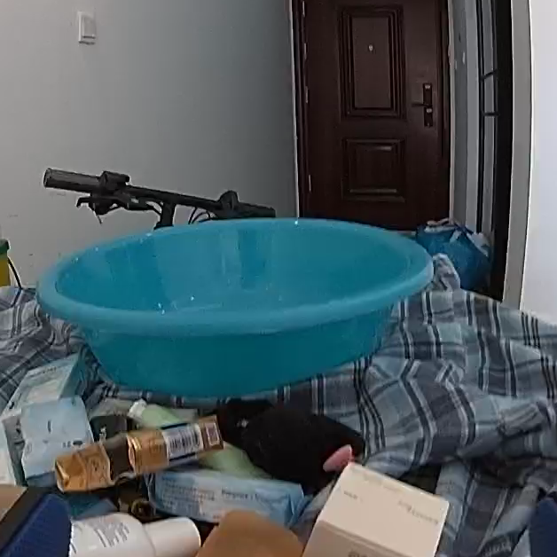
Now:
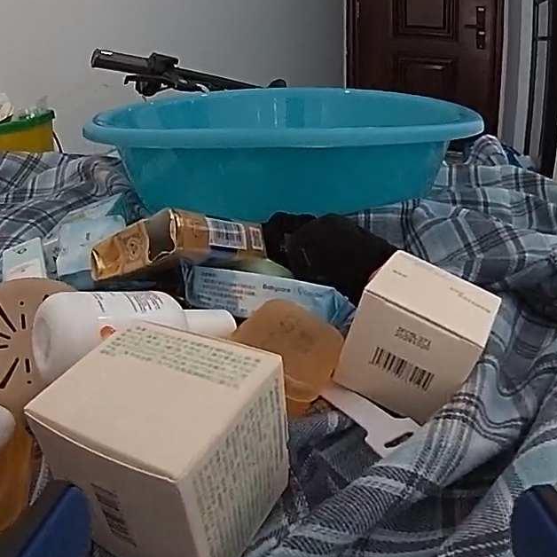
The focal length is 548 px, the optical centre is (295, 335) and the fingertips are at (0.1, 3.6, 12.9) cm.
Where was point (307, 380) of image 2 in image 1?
out of view
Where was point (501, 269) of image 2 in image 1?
[453, 444]
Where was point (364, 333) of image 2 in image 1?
[319, 553]
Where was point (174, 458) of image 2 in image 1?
out of view
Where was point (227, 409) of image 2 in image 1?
out of view
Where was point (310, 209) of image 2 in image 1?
[264, 388]
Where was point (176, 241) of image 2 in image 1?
[134, 465]
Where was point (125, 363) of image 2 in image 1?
out of view
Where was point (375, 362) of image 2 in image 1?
out of view
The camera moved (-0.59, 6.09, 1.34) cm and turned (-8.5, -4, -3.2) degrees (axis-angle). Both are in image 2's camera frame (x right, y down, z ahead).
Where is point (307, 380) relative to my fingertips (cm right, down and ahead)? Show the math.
Same point in image 1: out of view, so can't triangulate
Depth by eye ~ 20.8 cm
Right of the camera = (x - centre x) * depth / focal length = (307 - 295) * 20.8 / 548 = 0.5 cm
Down from the camera = (y - centre y) * depth / focal length = (380 - 335) * 20.8 / 548 = 1.7 cm
Offset = (right, down, depth) - fingertips = (0.5, 1.7, 20.8) - (0.1, 3.6, 12.9) = (0.4, -1.9, 7.9) cm
Is that point where the fingertips would close? no
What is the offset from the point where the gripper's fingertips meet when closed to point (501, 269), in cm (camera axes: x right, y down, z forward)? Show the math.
Same point in image 1: (453, 444)
Lens distortion: too large to triangulate
Depth by eye ~ 28.8 cm
Right of the camera ~ 11.5 cm
Down from the camera ~ -3.7 cm
Offset = (right, down, depth) - fingertips = (11.5, -3.7, 28.8) - (0.1, 3.6, 12.9) = (11.4, -7.3, 15.9) cm
Is that point where the fingertips would close? no
